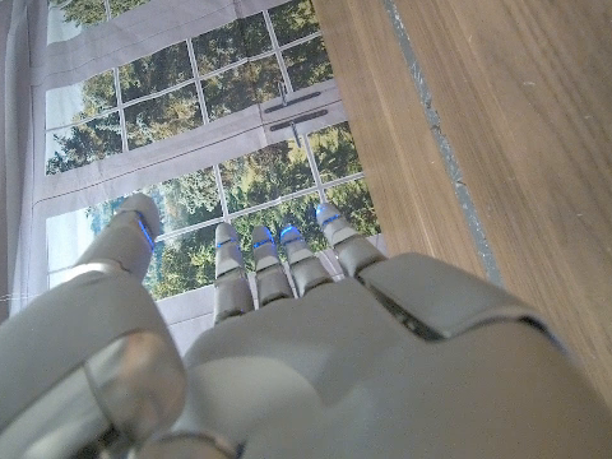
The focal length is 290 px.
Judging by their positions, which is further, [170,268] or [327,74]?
[327,74]

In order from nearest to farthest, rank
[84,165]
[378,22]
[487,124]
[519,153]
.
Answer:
[519,153], [487,124], [378,22], [84,165]

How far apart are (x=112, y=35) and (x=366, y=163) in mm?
723

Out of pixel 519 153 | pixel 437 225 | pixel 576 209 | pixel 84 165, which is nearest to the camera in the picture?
pixel 576 209

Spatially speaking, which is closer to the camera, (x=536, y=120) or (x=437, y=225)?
(x=536, y=120)

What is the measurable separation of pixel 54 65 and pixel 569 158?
1.011 metres

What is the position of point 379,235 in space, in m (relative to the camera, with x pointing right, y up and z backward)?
(0.132, -0.011, -0.562)

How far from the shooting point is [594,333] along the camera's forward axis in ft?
0.677

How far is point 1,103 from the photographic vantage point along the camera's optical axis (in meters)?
0.613

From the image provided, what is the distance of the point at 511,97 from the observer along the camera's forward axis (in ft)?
0.739

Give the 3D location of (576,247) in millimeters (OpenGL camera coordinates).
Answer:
(165, -11, -204)

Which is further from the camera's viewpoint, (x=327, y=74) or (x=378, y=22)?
(x=327, y=74)

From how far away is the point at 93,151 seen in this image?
0.604 meters

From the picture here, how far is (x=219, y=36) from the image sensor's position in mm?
677

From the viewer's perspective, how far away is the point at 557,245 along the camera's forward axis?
217 millimetres

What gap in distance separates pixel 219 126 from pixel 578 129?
1.878ft

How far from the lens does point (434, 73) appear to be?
0.995 ft

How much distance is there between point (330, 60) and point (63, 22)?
0.750m

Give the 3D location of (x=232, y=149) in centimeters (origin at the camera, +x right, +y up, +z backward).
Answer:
(-16.1, 15.7, -60.2)

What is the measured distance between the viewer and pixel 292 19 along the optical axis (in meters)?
0.683

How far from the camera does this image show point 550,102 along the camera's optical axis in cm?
20.0

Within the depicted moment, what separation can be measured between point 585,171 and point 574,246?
0.145ft
